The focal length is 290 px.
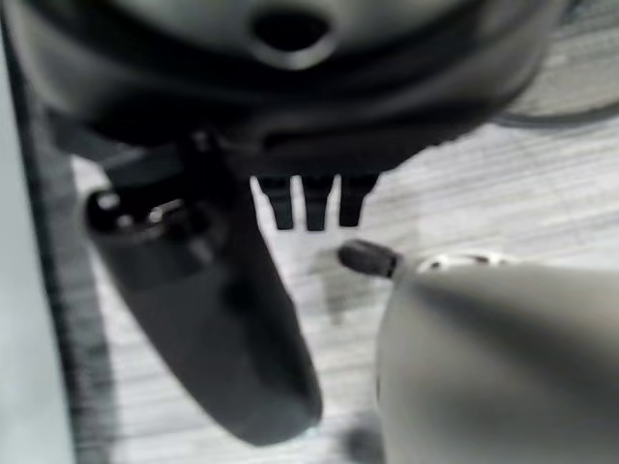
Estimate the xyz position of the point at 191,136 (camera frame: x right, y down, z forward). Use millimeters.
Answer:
(-20, -18, 51)

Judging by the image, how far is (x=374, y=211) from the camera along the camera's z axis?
0.577 meters

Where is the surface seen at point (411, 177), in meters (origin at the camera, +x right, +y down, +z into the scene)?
(0.200, -0.126, 0.569)

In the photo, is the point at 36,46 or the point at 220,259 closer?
the point at 36,46

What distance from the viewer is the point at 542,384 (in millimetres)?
107

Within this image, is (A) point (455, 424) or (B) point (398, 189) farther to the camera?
(B) point (398, 189)

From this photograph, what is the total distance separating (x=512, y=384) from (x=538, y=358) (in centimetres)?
1.4

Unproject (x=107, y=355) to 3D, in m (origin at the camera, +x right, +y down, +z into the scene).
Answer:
(-0.441, 0.249, 0.642)

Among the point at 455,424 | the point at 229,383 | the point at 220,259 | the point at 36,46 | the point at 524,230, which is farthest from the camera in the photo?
the point at 524,230

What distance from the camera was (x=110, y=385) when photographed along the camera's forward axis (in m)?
0.642

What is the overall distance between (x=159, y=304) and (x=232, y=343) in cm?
2.2

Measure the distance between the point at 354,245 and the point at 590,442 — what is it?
1.643 ft

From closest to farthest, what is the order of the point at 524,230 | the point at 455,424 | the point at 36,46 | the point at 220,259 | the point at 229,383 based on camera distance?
1. the point at 36,46
2. the point at 220,259
3. the point at 229,383
4. the point at 455,424
5. the point at 524,230

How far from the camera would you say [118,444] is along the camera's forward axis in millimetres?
636

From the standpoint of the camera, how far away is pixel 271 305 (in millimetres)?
81

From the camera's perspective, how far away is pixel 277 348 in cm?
8.8

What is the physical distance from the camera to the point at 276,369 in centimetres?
9.5

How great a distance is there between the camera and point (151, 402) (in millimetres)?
644

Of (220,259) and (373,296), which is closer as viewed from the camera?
(220,259)

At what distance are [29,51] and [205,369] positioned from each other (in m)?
0.074

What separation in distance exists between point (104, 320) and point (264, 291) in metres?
0.732

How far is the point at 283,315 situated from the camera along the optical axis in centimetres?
8.7
